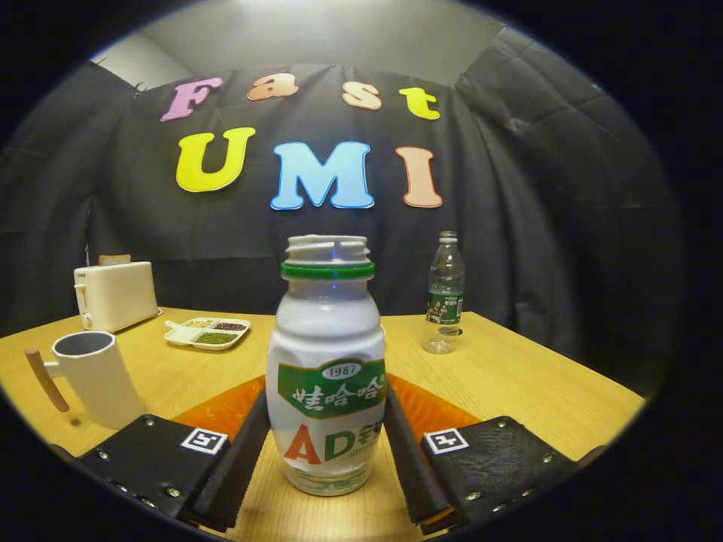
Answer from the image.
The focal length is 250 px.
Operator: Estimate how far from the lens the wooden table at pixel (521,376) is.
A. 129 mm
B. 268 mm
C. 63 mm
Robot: B. 268 mm
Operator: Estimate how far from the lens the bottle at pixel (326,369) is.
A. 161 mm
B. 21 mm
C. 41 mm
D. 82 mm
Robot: D. 82 mm
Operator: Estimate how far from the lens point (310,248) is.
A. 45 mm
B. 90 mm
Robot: B. 90 mm
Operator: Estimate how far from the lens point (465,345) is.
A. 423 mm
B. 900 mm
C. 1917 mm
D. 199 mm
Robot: A. 423 mm
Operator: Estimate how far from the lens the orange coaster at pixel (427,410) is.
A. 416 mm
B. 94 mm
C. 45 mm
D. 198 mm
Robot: B. 94 mm
